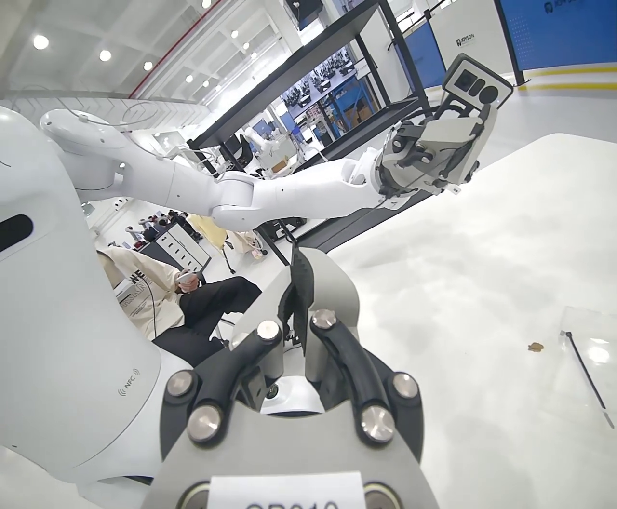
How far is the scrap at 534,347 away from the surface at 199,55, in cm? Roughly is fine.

Approximately 550 centimeters

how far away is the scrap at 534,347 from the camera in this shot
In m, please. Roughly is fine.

Approximately 0.23 meters

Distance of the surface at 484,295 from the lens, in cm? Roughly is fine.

Approximately 30 centimeters

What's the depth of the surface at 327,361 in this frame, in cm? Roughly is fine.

Approximately 8 centimeters

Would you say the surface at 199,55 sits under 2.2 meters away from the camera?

No

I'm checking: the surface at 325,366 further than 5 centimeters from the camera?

Yes

